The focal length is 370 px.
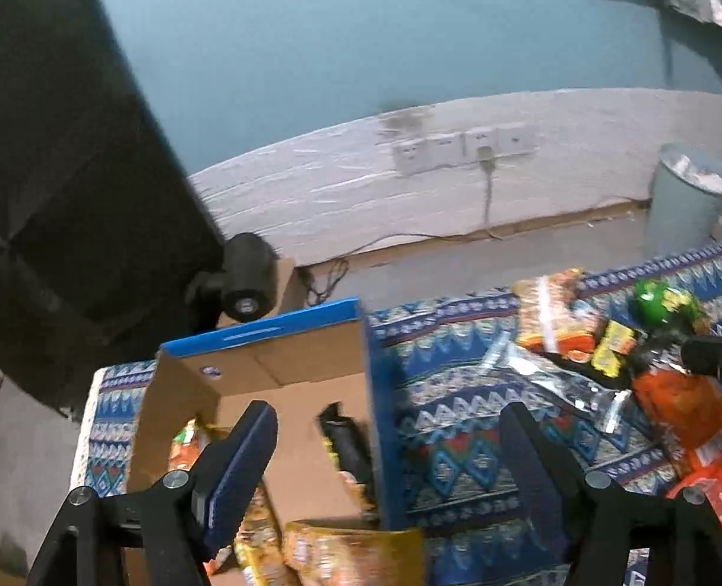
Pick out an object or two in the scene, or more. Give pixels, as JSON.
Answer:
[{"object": "box", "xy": [381, 384]}, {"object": "yellow pack", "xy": [358, 568]}]

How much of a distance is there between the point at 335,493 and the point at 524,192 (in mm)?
869

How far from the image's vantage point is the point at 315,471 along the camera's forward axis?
325 millimetres

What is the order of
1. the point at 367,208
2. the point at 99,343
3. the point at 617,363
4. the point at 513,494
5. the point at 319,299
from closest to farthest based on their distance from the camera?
1. the point at 513,494
2. the point at 617,363
3. the point at 99,343
4. the point at 367,208
5. the point at 319,299

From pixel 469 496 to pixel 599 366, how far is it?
0.171 metres

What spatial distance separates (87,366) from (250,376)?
0.418 m

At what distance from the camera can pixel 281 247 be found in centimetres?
101.1

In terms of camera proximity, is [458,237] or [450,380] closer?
[450,380]

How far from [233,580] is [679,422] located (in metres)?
0.444

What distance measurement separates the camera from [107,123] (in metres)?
0.541

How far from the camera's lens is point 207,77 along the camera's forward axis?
648mm

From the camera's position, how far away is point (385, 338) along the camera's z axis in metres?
0.399

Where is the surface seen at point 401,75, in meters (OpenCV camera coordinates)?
(0.079, -0.464, 0.674)

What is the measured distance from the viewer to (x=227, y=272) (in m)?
0.856

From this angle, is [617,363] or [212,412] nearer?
[617,363]

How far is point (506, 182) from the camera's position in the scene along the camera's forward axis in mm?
863

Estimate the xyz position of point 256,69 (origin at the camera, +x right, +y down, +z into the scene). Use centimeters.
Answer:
(-22.9, -47.5, 64.9)

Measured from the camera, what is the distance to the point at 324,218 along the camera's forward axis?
0.947 meters
